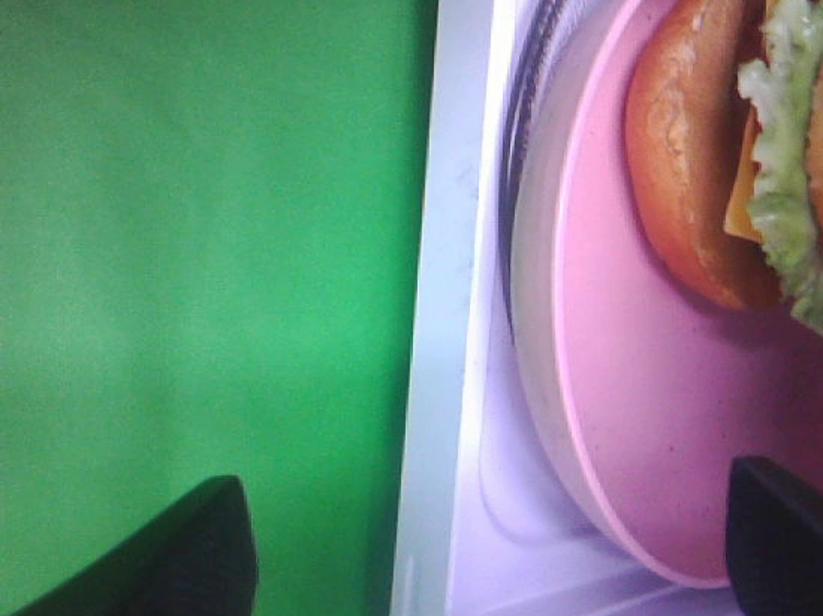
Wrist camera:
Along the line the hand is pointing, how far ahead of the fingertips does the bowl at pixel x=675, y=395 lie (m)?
around 0.134 m
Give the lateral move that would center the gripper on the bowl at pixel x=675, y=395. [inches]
right: 2.8 in
